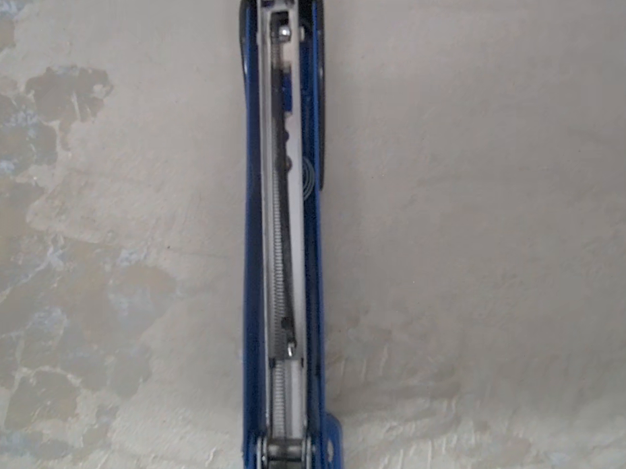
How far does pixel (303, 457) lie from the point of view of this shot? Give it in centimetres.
The camera is 13.3 centimetres from pixel (303, 457).
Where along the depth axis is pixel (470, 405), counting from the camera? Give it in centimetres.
It's 15.0 centimetres away.
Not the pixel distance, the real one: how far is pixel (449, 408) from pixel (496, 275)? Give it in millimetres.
Looks like 44 millimetres.
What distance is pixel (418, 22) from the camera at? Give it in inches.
Maybe 7.0 inches.
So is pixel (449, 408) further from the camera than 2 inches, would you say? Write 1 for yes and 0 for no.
1
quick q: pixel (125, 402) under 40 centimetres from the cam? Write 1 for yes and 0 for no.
1
